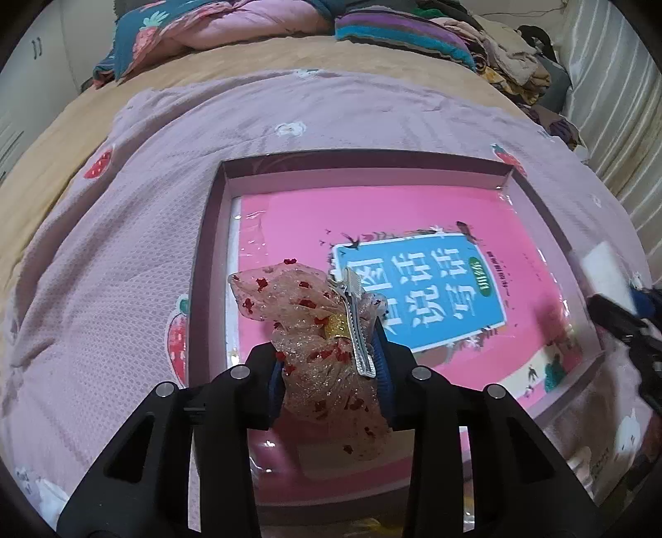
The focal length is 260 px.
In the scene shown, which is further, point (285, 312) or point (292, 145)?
point (292, 145)

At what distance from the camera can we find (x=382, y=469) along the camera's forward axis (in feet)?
0.346

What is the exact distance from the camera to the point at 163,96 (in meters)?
0.296

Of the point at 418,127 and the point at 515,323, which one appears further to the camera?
the point at 418,127

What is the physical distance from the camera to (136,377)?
117 mm

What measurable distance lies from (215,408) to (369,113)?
13.57 inches

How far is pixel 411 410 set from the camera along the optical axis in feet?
0.209

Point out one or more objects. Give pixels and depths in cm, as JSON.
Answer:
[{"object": "sheer bow hair clip", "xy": [319, 335], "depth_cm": 9.6}, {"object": "shallow mauve box", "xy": [215, 248], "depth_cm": 15.4}, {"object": "pink book", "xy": [414, 290], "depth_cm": 16.5}]

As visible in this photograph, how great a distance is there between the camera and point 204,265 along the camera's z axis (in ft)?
0.446

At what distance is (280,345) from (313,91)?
36.5cm

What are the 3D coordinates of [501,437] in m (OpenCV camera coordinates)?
(0.045, 0.046, 0.044)

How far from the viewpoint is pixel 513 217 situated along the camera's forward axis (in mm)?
224

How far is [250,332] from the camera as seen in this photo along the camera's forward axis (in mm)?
145

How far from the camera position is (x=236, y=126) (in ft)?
0.822

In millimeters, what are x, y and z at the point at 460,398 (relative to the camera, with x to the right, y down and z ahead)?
(42, 43, 66)

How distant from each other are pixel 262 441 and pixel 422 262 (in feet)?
0.519

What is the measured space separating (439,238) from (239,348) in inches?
6.58

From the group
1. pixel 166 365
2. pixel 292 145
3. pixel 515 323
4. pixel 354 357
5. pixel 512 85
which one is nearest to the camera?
pixel 354 357
